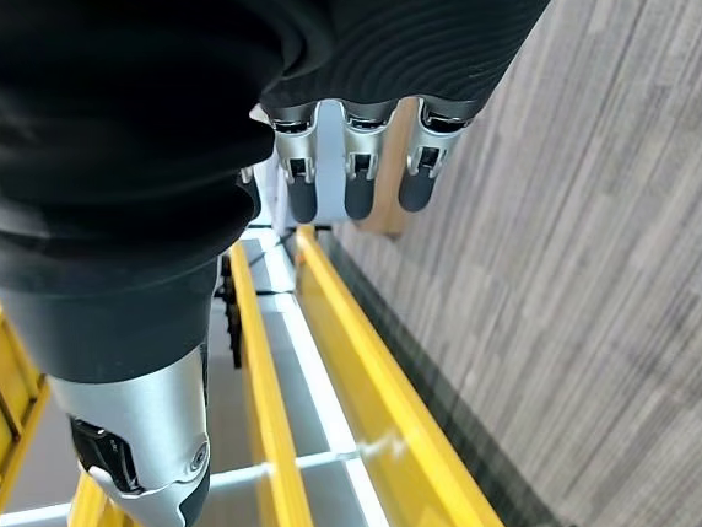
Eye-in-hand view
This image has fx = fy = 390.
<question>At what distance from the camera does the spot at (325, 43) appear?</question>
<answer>67 mm</answer>
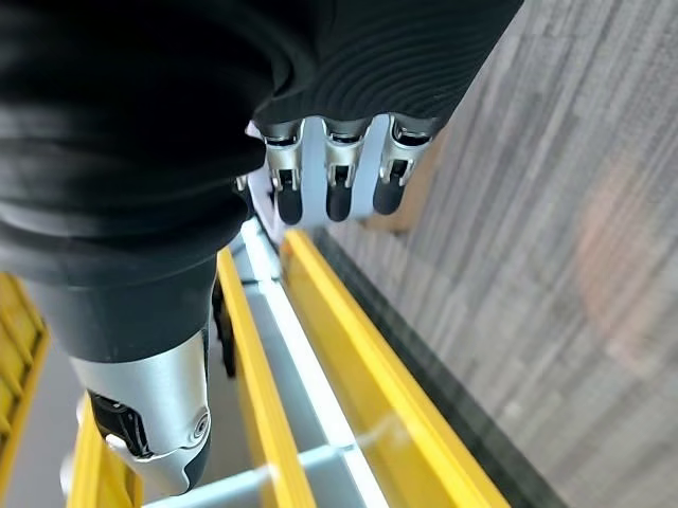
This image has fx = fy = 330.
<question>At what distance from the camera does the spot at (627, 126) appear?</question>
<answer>456 mm</answer>
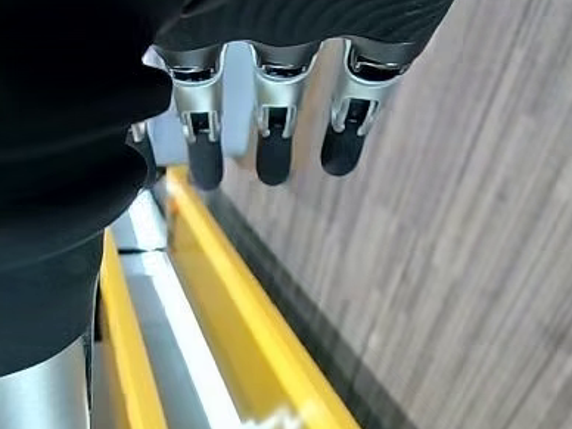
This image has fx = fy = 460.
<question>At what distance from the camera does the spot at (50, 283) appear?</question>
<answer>66 mm</answer>
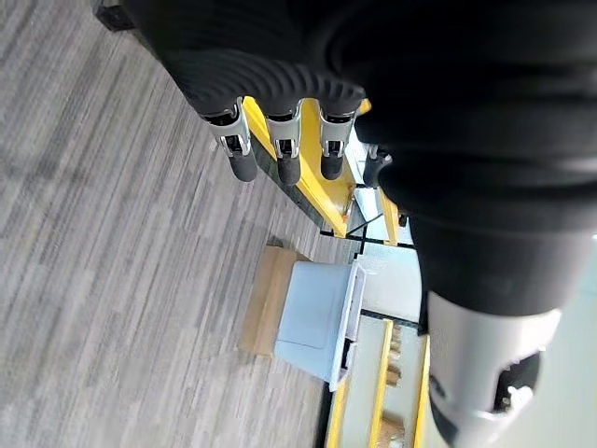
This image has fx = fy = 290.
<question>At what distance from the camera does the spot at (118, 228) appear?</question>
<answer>628 mm</answer>
